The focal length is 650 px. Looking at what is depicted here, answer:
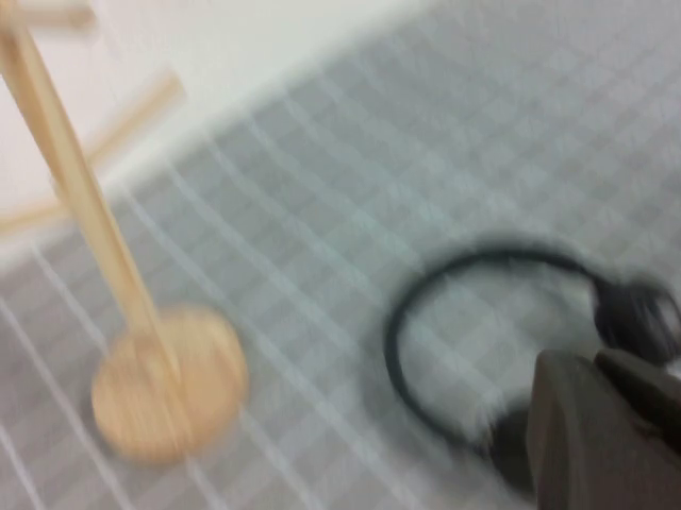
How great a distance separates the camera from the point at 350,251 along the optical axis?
58.6 cm

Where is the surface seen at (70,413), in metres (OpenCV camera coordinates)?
(-0.222, 0.125, 0.534)

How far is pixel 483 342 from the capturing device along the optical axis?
0.496 m

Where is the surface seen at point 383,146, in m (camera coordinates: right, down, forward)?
(0.042, -0.119, 0.668)

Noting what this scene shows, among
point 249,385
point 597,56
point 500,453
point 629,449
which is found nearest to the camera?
point 629,449

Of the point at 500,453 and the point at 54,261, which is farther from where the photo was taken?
the point at 54,261

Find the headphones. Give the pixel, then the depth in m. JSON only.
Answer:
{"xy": [500, 256], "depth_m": 0.541}

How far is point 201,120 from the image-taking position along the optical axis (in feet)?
2.292

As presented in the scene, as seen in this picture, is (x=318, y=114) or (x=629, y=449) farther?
(x=318, y=114)

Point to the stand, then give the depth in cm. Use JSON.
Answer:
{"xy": [102, 234], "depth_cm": 36.0}

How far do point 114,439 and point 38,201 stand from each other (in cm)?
25.8

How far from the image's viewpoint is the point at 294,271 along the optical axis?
58.5 centimetres

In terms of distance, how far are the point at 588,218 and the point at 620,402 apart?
496 mm

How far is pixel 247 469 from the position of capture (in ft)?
1.547

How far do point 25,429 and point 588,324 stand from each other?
454 millimetres

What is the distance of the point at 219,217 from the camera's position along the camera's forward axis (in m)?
0.649

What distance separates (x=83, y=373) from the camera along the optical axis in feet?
1.830

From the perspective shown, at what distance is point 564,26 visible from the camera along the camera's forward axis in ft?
2.437

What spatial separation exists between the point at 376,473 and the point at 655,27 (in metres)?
0.576
